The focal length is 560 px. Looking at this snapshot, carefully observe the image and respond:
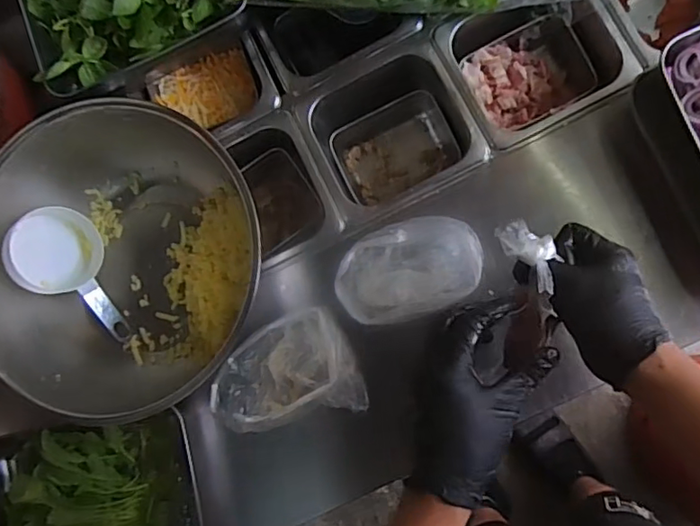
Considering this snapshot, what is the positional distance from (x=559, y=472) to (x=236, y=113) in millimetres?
1010

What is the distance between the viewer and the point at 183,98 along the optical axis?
72.4cm

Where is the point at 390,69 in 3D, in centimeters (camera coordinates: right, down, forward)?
(4.6, -21.8, 62.8)

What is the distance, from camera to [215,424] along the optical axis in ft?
2.139

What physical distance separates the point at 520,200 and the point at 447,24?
0.214 metres

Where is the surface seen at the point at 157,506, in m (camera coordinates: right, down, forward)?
(-0.211, 0.266, 0.607)

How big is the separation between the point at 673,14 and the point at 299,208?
513 millimetres

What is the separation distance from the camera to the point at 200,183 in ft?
2.062

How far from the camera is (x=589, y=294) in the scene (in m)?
0.439

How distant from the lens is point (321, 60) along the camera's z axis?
75.0 cm

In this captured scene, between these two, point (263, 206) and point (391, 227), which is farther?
point (263, 206)

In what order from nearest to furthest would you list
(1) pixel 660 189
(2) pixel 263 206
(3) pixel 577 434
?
(1) pixel 660 189 → (2) pixel 263 206 → (3) pixel 577 434

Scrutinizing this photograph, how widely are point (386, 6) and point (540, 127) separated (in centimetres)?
20.8

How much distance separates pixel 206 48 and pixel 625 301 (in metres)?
0.586

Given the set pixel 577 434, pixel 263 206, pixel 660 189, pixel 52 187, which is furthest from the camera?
pixel 577 434

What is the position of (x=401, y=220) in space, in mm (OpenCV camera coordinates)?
(55, -46, 595)

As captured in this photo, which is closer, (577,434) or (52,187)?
(52,187)

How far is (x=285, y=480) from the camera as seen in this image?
1.364 m

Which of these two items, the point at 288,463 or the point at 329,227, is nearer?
the point at 329,227

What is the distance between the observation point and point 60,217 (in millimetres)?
625

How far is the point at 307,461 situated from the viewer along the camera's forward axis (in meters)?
1.381

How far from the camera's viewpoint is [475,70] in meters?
0.652

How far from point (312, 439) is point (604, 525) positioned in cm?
75.3
